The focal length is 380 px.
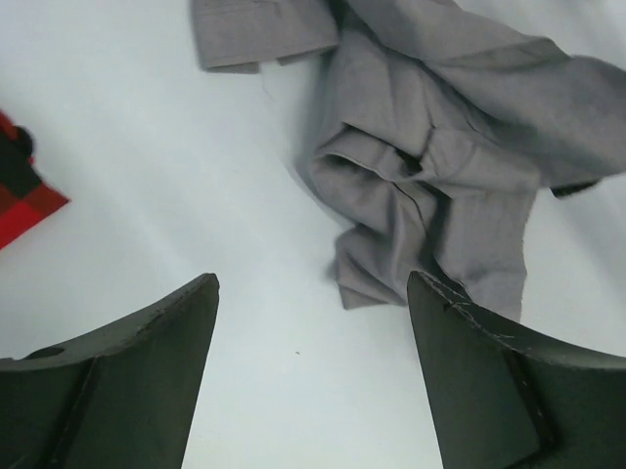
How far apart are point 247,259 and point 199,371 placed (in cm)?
17.9

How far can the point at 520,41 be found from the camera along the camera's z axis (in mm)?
289

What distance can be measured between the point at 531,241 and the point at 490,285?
0.094 m

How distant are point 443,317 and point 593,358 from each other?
0.043 m

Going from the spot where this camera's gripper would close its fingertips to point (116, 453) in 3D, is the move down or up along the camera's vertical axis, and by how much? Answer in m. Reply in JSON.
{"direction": "down", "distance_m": 0.026}

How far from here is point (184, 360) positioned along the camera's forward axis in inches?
4.38

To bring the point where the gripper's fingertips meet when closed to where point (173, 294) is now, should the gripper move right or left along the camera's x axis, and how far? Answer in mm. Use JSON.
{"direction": "left", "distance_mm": 43}

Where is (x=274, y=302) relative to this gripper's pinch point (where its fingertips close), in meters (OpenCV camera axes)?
(-0.032, 0.035, 0.159)

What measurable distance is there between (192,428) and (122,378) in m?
0.239

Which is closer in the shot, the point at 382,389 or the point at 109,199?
the point at 109,199

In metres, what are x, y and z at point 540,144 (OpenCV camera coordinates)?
(0.182, -0.076, 0.309)

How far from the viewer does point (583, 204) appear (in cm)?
44.7

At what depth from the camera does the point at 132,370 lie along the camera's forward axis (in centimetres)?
8.1

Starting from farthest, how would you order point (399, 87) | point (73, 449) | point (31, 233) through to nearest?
point (399, 87)
point (31, 233)
point (73, 449)

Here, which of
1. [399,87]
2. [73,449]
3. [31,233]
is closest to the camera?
[73,449]

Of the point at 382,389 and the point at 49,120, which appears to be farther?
the point at 382,389

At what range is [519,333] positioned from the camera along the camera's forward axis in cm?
8.6

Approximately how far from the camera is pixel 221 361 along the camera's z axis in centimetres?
29.0

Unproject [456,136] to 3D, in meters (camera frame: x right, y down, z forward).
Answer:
(0.118, -0.086, 0.321)

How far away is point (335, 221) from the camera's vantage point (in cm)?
33.1

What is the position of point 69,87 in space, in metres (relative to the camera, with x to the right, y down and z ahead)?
(-0.175, -0.107, 0.269)

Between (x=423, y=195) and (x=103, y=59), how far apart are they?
284mm

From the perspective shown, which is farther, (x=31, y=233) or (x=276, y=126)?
(x=276, y=126)

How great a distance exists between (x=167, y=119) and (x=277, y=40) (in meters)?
0.116

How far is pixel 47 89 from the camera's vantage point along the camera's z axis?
264 mm

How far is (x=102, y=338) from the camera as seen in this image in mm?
85

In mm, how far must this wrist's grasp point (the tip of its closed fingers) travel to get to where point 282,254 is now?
165
